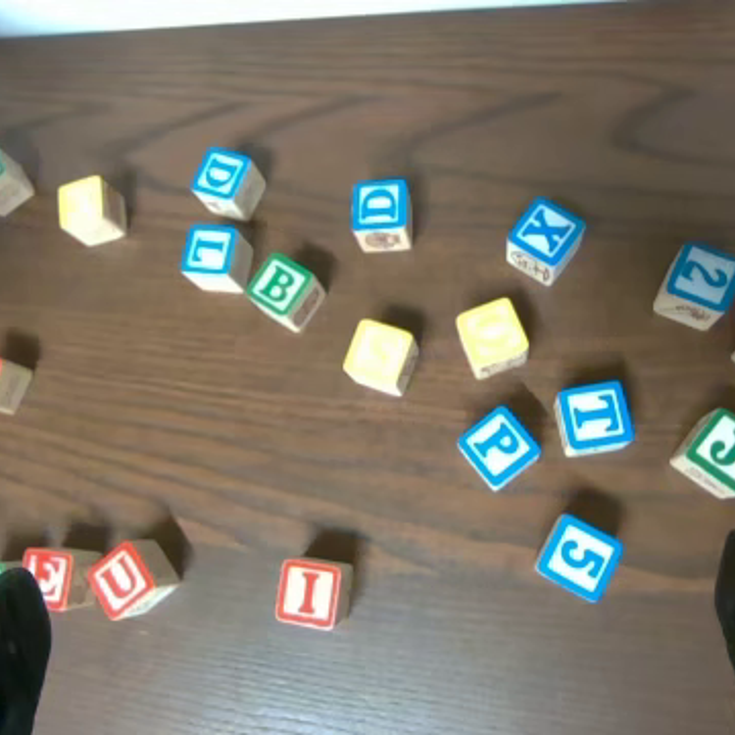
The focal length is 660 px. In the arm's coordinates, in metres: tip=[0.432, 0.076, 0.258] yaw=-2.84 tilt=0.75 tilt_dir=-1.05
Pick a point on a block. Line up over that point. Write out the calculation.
Block: at (721, 458)
Going straight down, the gripper lands at: (462, 582)
Gap right in the image ≈ 0.123 m
Gap up in the image ≈ 0.055 m
Image right, in the arm's axes = (cos(yaw), sin(yaw)) = (cos(-2.84), sin(-2.84)) = (-0.955, -0.297)
Image up, in the arm's axes = (-sin(yaw), cos(yaw)) = (0.297, -0.955)
Move = gap right × image right + gap up × image up = 0.123 × (-0.955, -0.297) + 0.055 × (0.297, -0.955) = (-0.101, -0.089) m
Goal = tip + move = (0.432, 0.076) + (-0.101, -0.089) = (0.331, -0.013) m
Distance to move = √((-0.101)² + (-0.089)²) = 0.135 m
Already lined up (within 0.02 m)? 0.135 ≥ 0.02, so no
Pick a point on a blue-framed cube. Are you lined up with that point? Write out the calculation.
Blue-framed cube: at (499, 448)
Going straight down, the gripper lands at: (462, 582)
Gap right in the image ≈ 0.023 m
Gap up in the image ≈ 0.063 m
Image right, in the arm's axes = (cos(yaw), sin(yaw)) = (cos(-2.84), sin(-2.84)) = (-0.955, -0.297)
Image up, in the arm's axes = (-sin(yaw), cos(yaw)) = (0.297, -0.955)
Move = gap right × image right + gap up × image up = 0.023 × (-0.955, -0.297) + 0.063 × (0.297, -0.955) = (-0.003, -0.067) m
Goal = tip + move = (0.432, 0.076) + (-0.003, -0.067) = (0.429, 0.009) m
Distance to move = √((-0.003)² + (-0.067)²) = 0.067 m
Lined up (within 0.02 m)? 0.067 ≥ 0.02, so no
